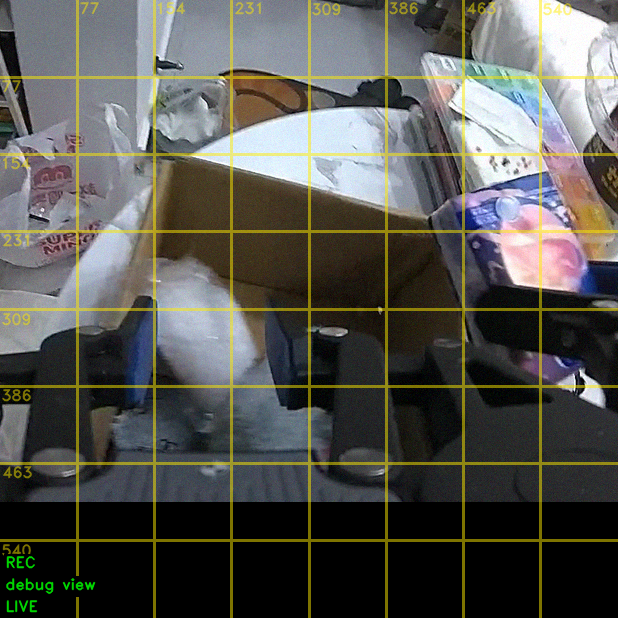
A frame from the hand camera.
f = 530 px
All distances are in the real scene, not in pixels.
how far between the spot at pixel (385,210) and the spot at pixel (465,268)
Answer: around 10 centimeters
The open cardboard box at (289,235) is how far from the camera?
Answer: around 28 centimeters
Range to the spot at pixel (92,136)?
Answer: around 92 centimeters
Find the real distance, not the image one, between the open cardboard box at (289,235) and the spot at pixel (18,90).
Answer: around 96 centimeters
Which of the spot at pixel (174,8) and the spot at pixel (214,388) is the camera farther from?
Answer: the spot at pixel (174,8)
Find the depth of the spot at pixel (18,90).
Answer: around 95 centimeters
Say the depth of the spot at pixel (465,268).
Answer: around 17 centimeters
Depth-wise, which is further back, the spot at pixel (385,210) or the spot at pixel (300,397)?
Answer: the spot at pixel (385,210)
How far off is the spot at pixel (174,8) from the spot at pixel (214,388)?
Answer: around 150 centimeters
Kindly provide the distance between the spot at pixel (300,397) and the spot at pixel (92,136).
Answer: around 94 centimeters
